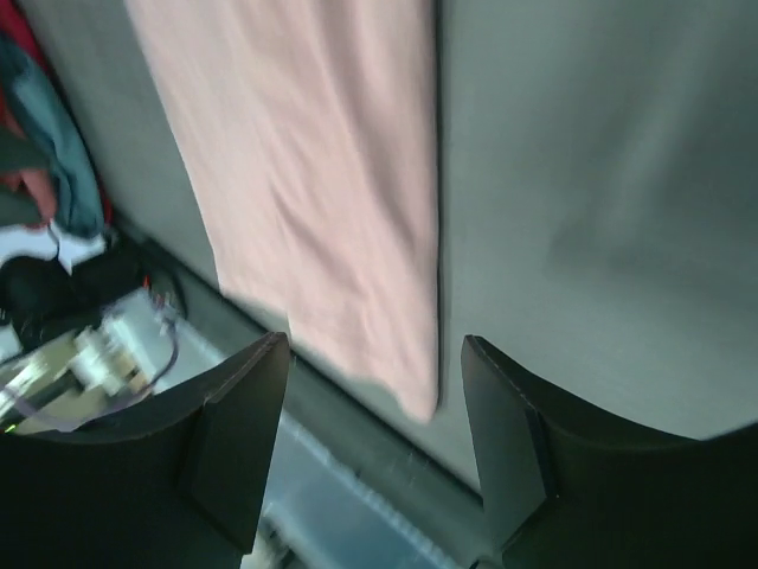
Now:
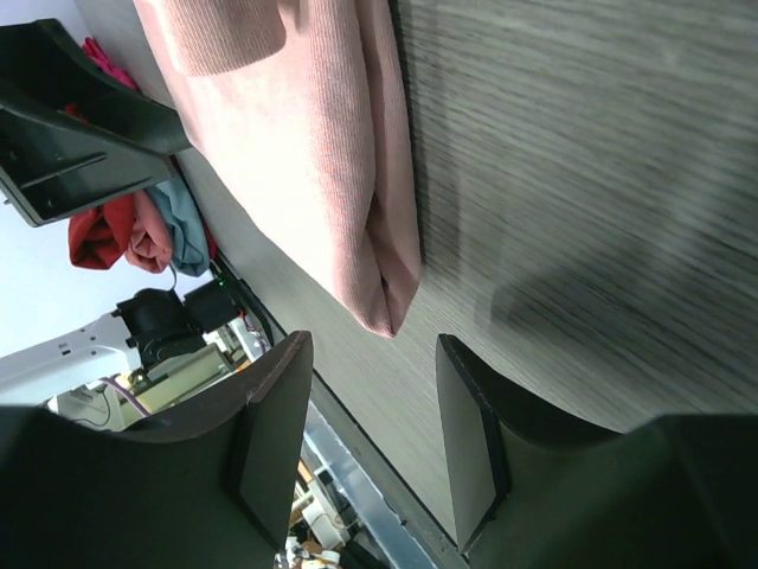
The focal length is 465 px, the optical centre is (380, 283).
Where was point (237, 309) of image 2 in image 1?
[140, 278]
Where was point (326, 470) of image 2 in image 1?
hidden
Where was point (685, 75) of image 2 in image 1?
out of view
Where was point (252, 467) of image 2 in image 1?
on the gripper
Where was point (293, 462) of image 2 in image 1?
on the gripper
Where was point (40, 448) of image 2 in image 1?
on the gripper
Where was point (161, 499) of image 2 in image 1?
on the gripper
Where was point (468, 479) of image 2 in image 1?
on the gripper
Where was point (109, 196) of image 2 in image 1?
out of view
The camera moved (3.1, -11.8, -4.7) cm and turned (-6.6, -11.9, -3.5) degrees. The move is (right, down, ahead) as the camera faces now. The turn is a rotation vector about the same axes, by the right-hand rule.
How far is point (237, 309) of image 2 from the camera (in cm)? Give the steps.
Same point in image 1: (140, 278)
Lens distortion: small
Without the rotation = (140, 278) rotated by (6.6, 11.9, 3.5) degrees = (253, 216)
Parallax in y = 216 − 309 = -93 px
Pixels from centre = 216 − 283 = -67 px
Depth = (focal length × move down − pixels from centre × move ahead) ÷ parallax = (465 × (-11.8) − (-67) × (-4.7)) ÷ (-93) = (-5487 − 314.9) ÷ (-93) = -5801.9 ÷ (-93) = 62.4 cm
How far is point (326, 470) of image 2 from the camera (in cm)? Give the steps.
Same point in image 1: hidden, so can't triangulate
Depth ≈ 93.3 cm
